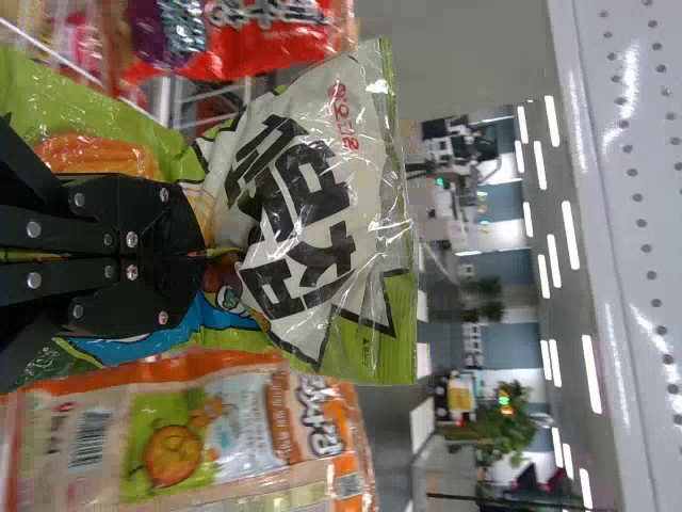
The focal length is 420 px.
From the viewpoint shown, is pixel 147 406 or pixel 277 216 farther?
pixel 147 406

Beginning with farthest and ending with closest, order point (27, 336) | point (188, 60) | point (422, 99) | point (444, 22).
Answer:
point (422, 99), point (444, 22), point (188, 60), point (27, 336)

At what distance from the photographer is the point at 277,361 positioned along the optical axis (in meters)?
0.29

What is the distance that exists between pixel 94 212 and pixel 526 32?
1.98 metres

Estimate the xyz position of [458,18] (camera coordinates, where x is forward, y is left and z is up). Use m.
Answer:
(1.628, -0.441, 0.920)

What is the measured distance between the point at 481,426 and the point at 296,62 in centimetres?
672.2

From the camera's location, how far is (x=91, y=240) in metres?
0.11

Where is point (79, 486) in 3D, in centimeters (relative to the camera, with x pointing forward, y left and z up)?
(22.3, 14.3, -12.5)

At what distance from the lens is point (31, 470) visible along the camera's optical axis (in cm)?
23.1

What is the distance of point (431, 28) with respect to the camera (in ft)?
5.50

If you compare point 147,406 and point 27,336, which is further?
point 147,406

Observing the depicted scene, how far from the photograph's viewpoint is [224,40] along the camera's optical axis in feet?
1.11

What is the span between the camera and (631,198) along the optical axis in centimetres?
25.4

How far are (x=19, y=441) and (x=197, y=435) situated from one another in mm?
100

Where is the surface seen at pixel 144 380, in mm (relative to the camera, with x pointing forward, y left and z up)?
(266, 128, -81)

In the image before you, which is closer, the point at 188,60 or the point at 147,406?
the point at 147,406

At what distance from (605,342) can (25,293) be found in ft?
0.90

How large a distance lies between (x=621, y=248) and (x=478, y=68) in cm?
189.8

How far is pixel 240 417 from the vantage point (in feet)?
0.86

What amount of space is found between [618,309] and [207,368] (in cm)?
26.0

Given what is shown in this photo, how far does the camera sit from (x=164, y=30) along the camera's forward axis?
12.96 inches

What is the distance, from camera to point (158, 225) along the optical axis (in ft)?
0.46

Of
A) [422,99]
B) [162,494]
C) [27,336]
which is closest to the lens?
[27,336]
